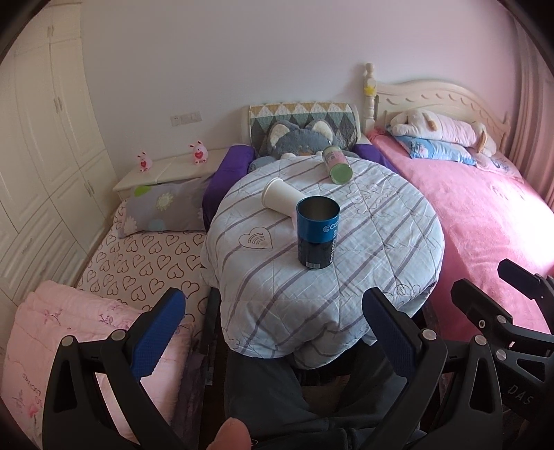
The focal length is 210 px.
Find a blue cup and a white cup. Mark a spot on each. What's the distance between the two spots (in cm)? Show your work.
Blue cup: pixel (318, 213), depth: about 33.5 cm
White cup: pixel (279, 196), depth: about 44.9 cm
Offset in the image plane: about 7.2 cm
Depth offset = 44.9 - 33.5 = 11.4 cm
Total distance = sqrt(offset in the image plane^2 + depth offset^2) = sqrt(7.2^2 + 11.4^2) = 13.5 cm
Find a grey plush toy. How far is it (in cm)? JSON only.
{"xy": [287, 138], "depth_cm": 114.2}
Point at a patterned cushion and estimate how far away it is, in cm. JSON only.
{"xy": [339, 116], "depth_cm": 117.1}
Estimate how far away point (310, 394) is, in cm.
40.2
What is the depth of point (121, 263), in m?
1.006
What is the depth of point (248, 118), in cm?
122.3
